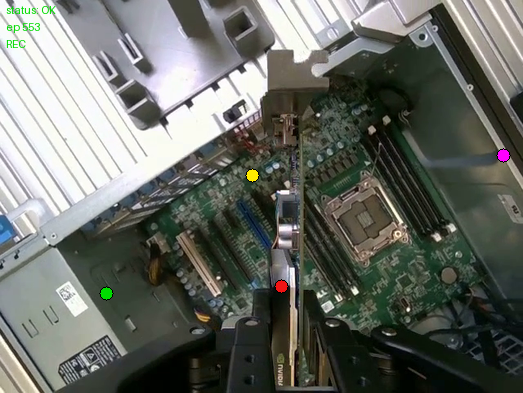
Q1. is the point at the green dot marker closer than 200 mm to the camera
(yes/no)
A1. No.

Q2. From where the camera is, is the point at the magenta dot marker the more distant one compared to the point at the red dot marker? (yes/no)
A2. Yes.

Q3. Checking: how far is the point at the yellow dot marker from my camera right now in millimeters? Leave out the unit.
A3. 386

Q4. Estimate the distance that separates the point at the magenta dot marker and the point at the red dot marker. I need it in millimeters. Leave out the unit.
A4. 204

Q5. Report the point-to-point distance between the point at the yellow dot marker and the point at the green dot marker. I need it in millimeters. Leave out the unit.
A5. 198

